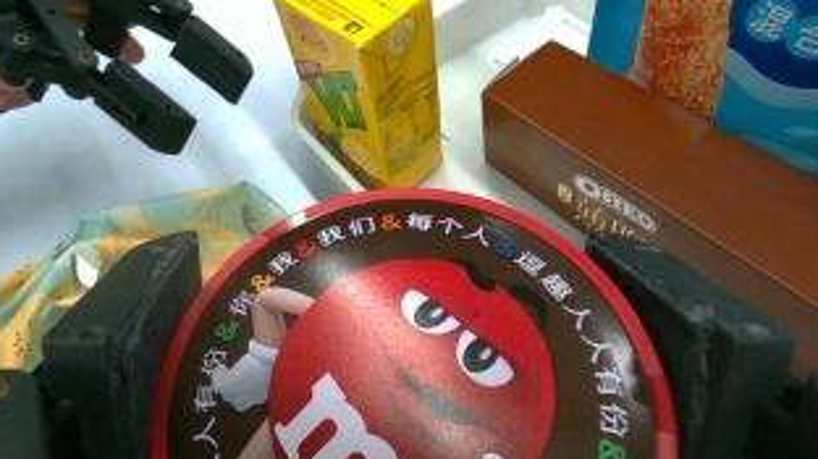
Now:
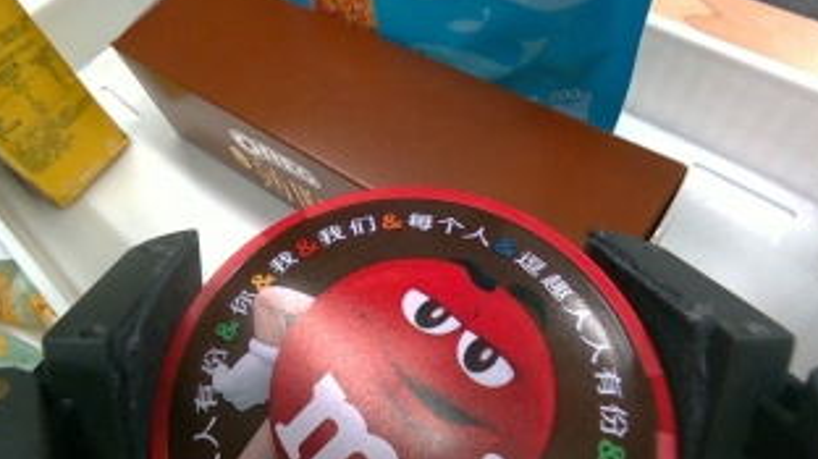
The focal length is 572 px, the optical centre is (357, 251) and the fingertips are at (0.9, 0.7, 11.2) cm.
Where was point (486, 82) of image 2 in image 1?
[801, 171]
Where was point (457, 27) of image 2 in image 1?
[794, 131]
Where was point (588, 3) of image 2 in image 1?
out of view
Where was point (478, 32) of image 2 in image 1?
[812, 138]
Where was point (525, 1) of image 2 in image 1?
out of view
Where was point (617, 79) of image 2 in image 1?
out of view
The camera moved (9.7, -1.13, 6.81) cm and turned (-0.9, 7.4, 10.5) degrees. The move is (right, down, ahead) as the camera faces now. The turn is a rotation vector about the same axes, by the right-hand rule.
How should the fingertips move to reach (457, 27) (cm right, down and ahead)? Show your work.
In image 1: (794, 131)
Lens distortion: small
With the camera's turn undone = (794, 131) rotated by (0.9, -7.4, -10.5) degrees = (662, 66)
Parallax in x = 662 - 457 = 205 px
Pixels from centre = 662 - 357 = 305 px
Depth = (focal length × move right - pixels from centre × move ahead) / parallax = (572 × 9.7 - 305 × 6.81) / 205 = (5548.4 - 2077.05) / 205 = 3471.35 / 205 = 16.9 cm
Right of the camera = (x - centre x) × depth / focal length = (457 - 357) × 16.9 / 572 = 3.0 cm
Down from the camera = (y - centre y) × depth / focal length = (27 - 251) × 16.9 / 572 = -6.6 cm
Offset = (right, down, depth) - fingertips = (3.0, -6.6, 16.9) - (0.9, 0.7, 11.2) = (2.1, -7.3, 5.7) cm
Between the fingers? no
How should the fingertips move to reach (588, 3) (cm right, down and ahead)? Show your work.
In image 1: out of view, so can't triangulate
Depth ≈ 14.9 cm
Right of the camera = (x - centre x) × depth / focal length = (588 - 357) × 14.9 / 572 = 6.0 cm
Down from the camera = (y - centre y) × depth / focal length = (3 - 251) × 14.9 / 572 = -6.5 cm
Offset = (right, down, depth) - fingertips = (6.0, -6.5, 14.9) - (0.9, 0.7, 11.2) = (5.1, -7.2, 3.7) cm
Between the fingers? no
